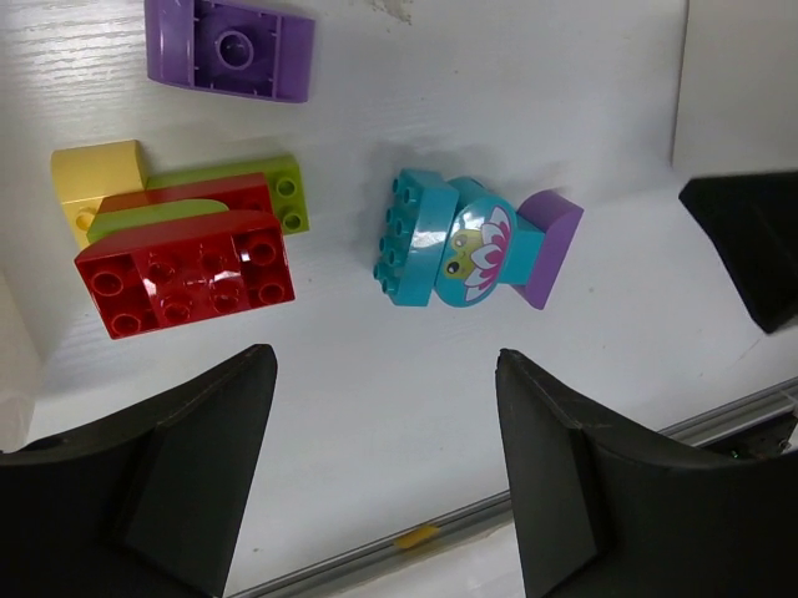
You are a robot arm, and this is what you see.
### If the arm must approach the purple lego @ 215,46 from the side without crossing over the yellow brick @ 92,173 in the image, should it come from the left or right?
Right

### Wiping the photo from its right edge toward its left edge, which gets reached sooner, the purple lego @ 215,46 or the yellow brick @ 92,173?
The purple lego

